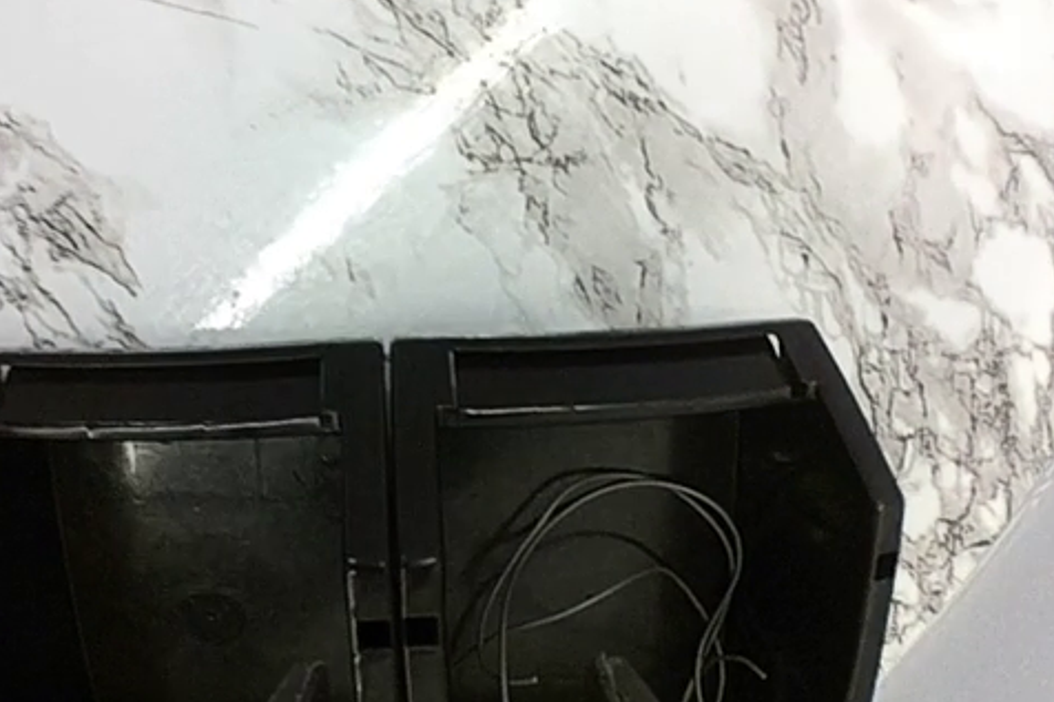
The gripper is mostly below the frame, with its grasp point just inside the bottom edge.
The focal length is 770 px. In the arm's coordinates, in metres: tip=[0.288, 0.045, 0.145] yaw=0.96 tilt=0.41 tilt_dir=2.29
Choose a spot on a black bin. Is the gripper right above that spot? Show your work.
Black bin: at (145, 537)
Where the gripper would land: (431, 551)
Offset right in the picture ≈ -0.085 m
Offset up in the picture ≈ -0.024 m
Picture right, in the arm's axes = (cos(yaw), sin(yaw)) = (cos(0.96), sin(0.96)) = (0.574, 0.819)
Picture up, in the arm's axes = (-sin(yaw), cos(yaw)) = (-0.819, 0.574)
Move = offset right × picture right + offset up × picture up = -0.085 × (0.574, 0.819) + (-0.024) × (-0.819, 0.574) = (-0.029, -0.083) m
Target = tip + move = (0.288, 0.045) + (-0.029, -0.083) = (0.259, -0.038) m
Length of the move = √((-0.029)² + (-0.083)²) = 0.088 m
Lined up (within 0.02 m)? 0.088 ≥ 0.02, so no
